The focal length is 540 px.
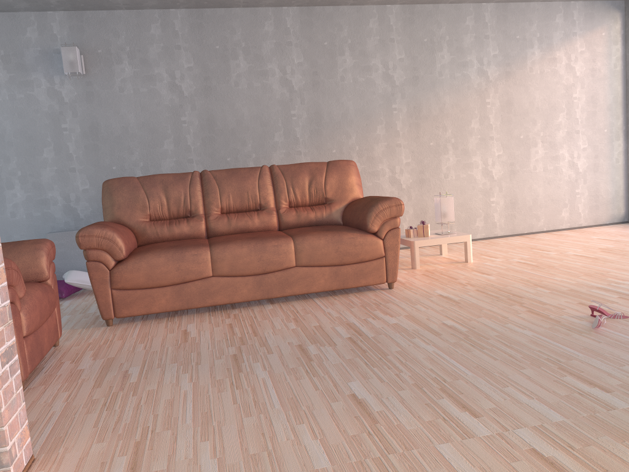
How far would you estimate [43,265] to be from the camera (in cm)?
296

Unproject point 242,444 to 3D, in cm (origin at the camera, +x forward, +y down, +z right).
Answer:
(180, 69, -24)

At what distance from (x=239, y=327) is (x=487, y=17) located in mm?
4362

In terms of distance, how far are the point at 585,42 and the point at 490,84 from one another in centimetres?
123

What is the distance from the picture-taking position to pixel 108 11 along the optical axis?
4899mm

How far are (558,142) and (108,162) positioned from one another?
15.4 ft

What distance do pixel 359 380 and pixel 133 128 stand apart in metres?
3.70

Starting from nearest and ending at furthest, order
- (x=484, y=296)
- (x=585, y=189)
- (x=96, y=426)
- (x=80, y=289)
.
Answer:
(x=96, y=426) → (x=484, y=296) → (x=80, y=289) → (x=585, y=189)

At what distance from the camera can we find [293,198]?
4366 millimetres

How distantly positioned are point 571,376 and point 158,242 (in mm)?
2964

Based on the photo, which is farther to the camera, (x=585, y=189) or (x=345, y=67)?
(x=585, y=189)

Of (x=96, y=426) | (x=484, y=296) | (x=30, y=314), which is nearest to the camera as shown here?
(x=96, y=426)

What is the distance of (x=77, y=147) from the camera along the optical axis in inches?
195

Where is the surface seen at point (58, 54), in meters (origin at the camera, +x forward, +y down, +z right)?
(4.84, -1.61, -2.28)

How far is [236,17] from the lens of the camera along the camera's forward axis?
5.14 metres

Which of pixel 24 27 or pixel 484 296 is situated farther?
pixel 24 27

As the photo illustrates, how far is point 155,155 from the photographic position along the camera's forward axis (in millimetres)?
5102

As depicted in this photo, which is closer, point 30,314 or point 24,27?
point 30,314

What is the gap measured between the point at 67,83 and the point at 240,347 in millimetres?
3364

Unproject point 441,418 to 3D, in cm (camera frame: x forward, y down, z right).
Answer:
(186, 62, 44)

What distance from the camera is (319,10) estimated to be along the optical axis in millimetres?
5301

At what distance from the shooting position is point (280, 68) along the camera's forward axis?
527 centimetres

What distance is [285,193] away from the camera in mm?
4348
